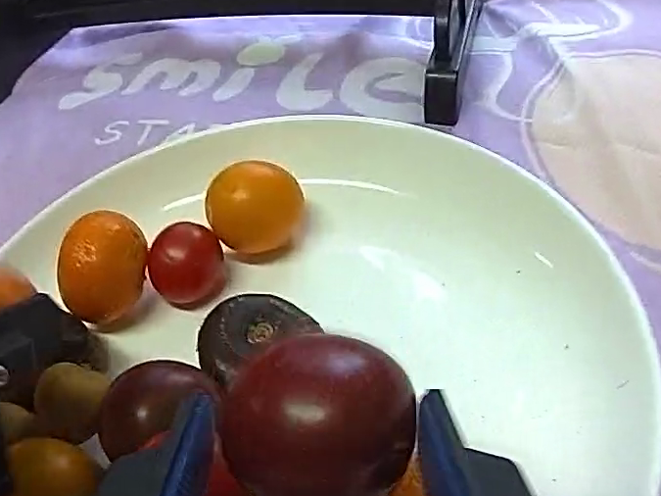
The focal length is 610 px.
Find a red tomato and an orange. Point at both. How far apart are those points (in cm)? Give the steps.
Red tomato: pixel (184, 255), depth ≈ 22.5 cm
Orange: pixel (103, 255), depth ≈ 21.4 cm
Offset in the image plane ≈ 2.9 cm
Depth offset = 22.5 - 21.4 = 1.1 cm
Distance = √(offset in the image plane² + depth offset²) = √(2.9² + 1.1²) = 3.1 cm
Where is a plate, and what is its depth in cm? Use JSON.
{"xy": [435, 251], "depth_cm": 23.1}
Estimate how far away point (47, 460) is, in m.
0.157
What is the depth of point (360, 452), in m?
0.100
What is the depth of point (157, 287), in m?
0.228
